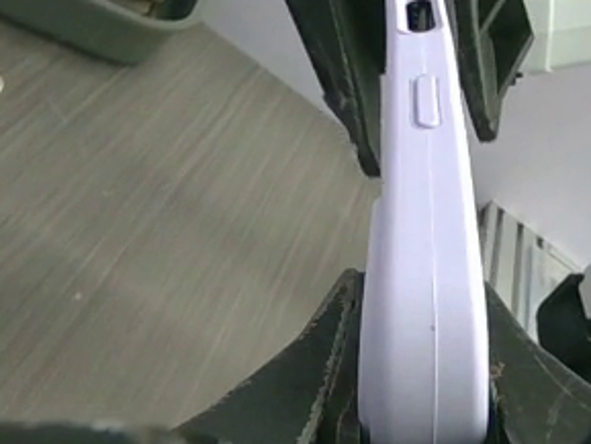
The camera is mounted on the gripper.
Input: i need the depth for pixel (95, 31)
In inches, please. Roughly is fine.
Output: 26
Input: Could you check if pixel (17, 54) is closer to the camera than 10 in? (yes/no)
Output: No
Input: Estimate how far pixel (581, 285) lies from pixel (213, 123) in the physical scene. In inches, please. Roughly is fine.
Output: 13
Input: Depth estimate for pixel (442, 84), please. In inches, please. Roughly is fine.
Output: 5
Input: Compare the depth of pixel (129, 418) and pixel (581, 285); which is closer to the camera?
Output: pixel (129, 418)
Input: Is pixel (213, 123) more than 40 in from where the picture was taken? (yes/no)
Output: No
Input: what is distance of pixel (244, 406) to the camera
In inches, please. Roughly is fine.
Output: 3
